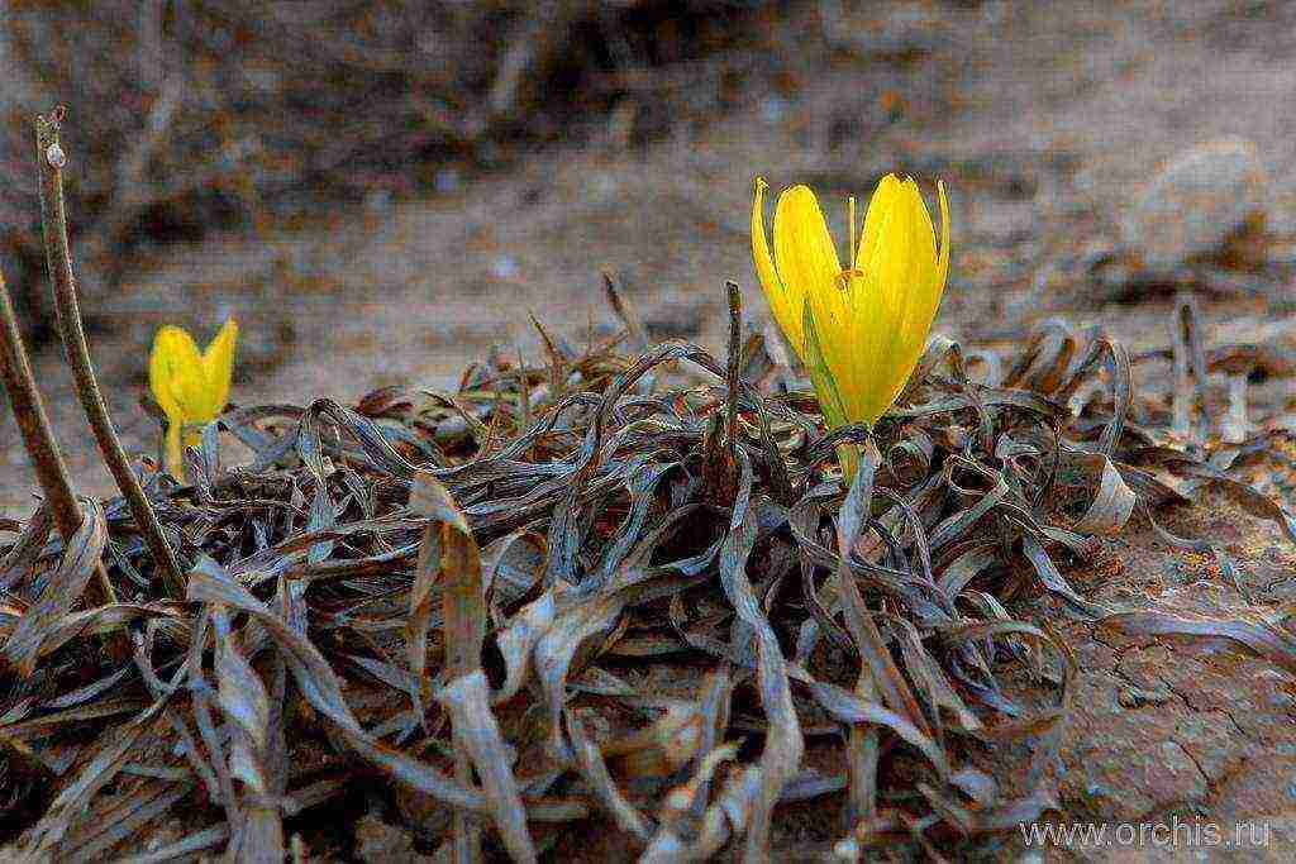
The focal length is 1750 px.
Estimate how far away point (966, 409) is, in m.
0.394
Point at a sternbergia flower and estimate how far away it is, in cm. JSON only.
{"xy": [856, 297], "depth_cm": 33.0}
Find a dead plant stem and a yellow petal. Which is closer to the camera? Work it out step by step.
Dead plant stem: at (79, 348), depth ~ 29.6 cm
Yellow petal: at (920, 297), depth ~ 32.8 cm
Comparison: 29.6 < 32.8
Closer: dead plant stem
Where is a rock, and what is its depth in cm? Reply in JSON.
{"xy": [1197, 205], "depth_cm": 61.3}
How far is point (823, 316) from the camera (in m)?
0.331
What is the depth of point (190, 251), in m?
0.798
